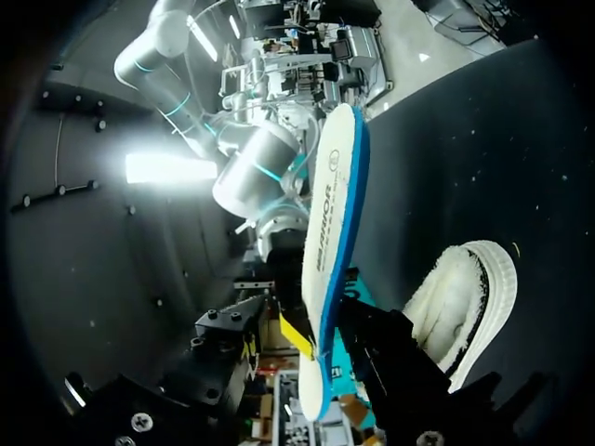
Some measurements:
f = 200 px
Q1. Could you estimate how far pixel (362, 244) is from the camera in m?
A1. 0.49 m or so.

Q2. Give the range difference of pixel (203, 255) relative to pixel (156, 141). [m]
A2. About 1.68 m.

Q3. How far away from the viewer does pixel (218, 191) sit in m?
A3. Depth: 0.32 m.

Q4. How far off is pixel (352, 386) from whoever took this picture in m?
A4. About 0.38 m from the camera.

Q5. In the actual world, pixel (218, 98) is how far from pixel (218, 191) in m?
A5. Looks like 4.87 m.

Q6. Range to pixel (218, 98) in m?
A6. Maybe 3.63 m.

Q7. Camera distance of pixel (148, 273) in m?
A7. Approximately 2.20 m.

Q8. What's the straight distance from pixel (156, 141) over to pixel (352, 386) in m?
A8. Looks like 3.35 m.

